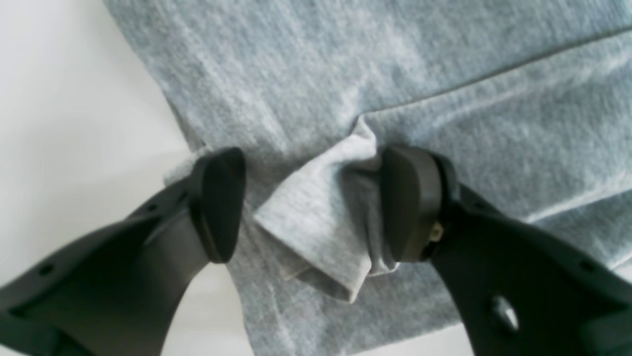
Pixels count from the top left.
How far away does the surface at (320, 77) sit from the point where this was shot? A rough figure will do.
11 cm.
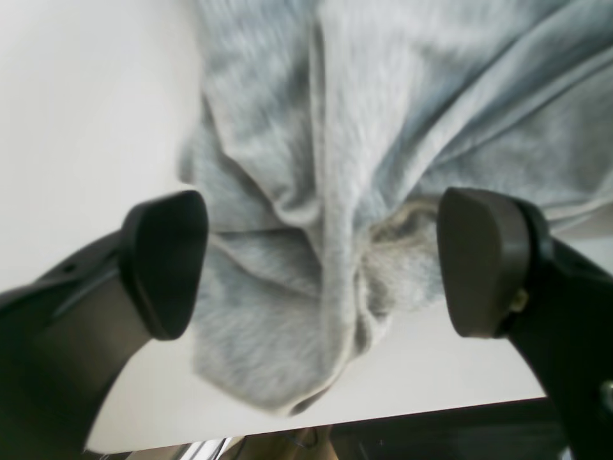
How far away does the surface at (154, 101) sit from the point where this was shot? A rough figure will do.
20 cm.
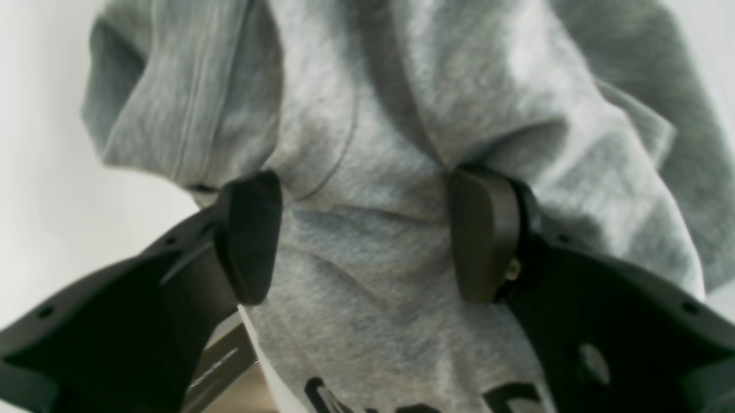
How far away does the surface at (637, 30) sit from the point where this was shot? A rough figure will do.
9 cm.
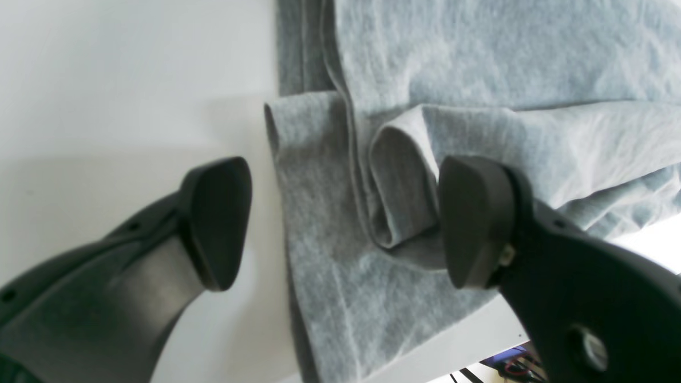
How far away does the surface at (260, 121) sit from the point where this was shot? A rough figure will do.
12 cm.
